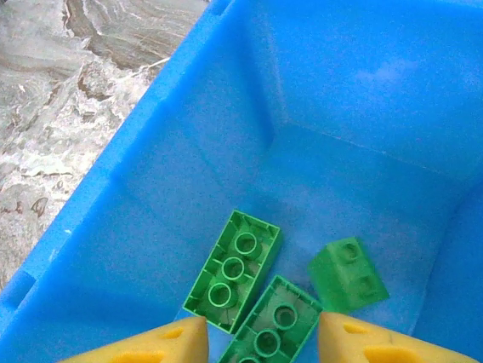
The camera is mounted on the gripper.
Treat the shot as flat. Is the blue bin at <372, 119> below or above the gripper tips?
above
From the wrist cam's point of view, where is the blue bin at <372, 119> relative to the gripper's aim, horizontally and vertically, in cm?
right 6.3 cm / up 3.5 cm
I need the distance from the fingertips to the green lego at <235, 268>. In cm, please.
9.8 cm
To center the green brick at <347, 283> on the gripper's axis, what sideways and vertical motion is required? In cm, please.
right 4.3 cm / down 3.5 cm
